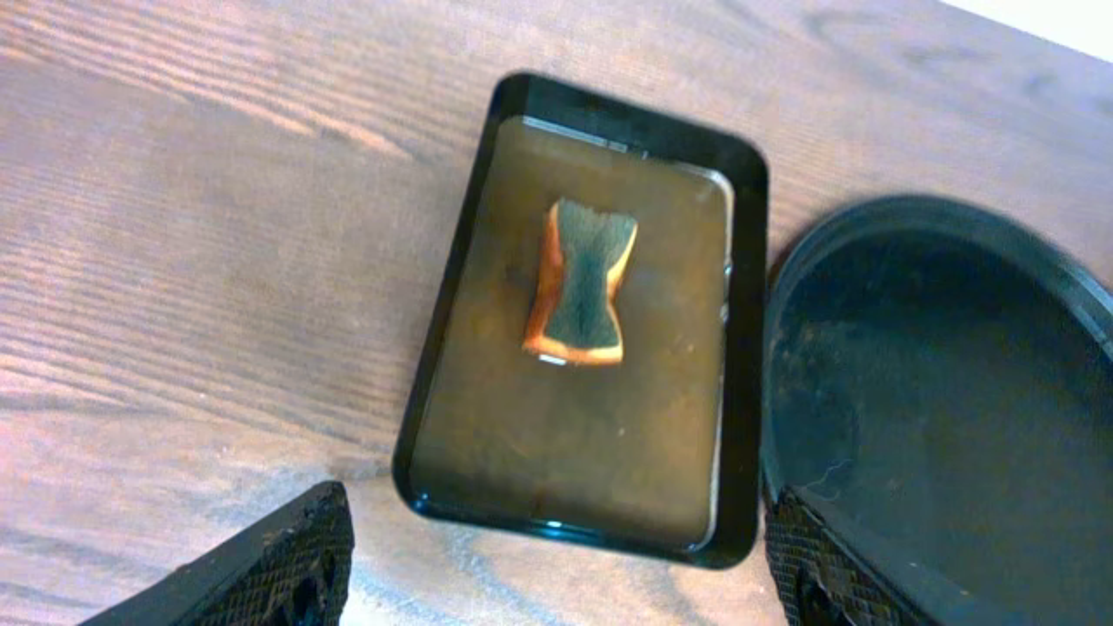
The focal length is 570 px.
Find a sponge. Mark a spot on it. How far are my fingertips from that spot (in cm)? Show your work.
Where the fingertips would meet: pixel (554, 514), depth: about 9.5 cm
Sponge: pixel (574, 332), depth: about 31.2 cm
Forward = object depth - fingertip depth = 31.2 - 9.5 = 21.7 cm
Right of the fingertips: about 0.9 cm
Down from the fingertips: about -2.3 cm
Total distance = sqrt(forward^2 + right^2 + down^2) = sqrt(21.7^2 + 0.9^2 + (-2.3)^2) = 21.8 cm
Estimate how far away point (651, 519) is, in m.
0.316
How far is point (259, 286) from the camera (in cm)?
31.1
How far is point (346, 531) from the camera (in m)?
0.099
